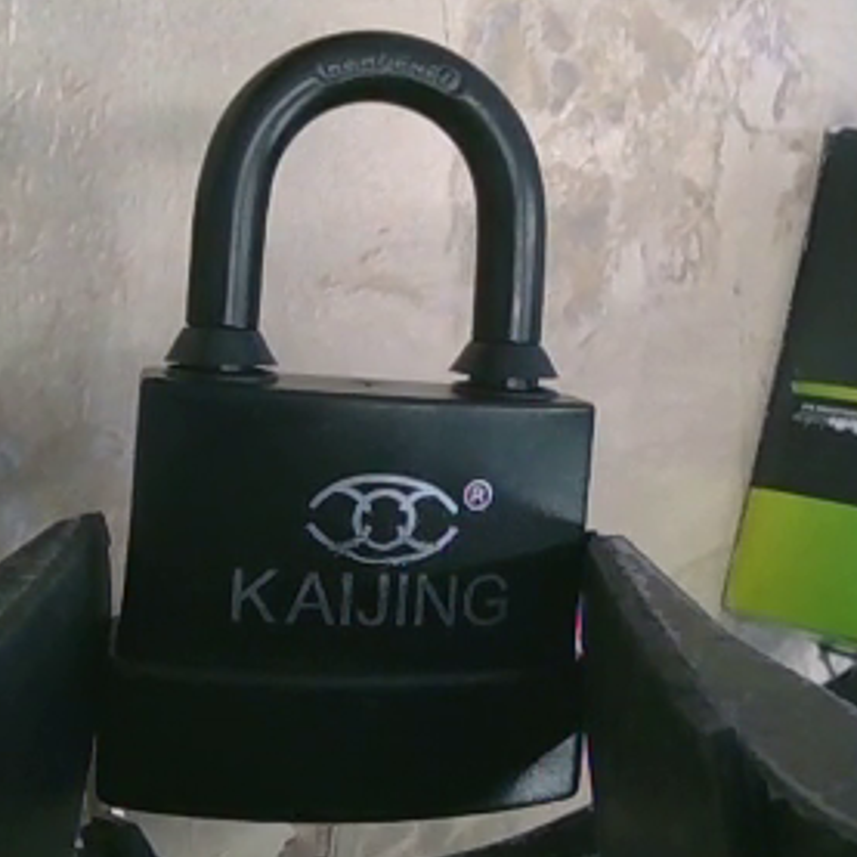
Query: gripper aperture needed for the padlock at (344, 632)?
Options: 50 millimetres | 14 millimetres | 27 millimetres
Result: 50 millimetres
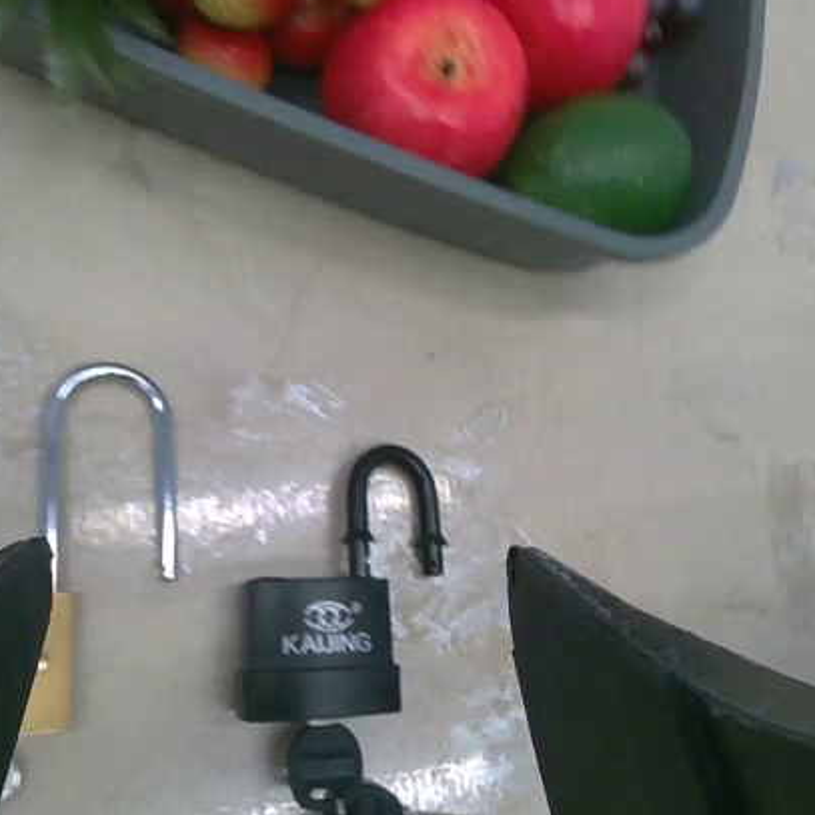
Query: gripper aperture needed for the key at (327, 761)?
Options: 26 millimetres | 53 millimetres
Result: 26 millimetres
